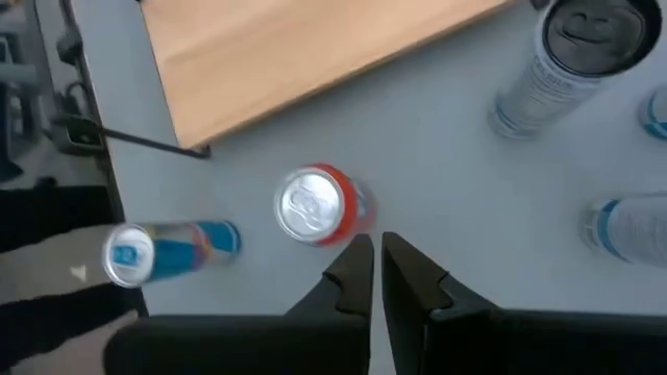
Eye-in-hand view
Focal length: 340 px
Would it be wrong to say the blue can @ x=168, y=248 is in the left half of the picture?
no
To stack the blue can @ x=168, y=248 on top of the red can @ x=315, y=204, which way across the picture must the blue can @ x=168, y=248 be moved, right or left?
right
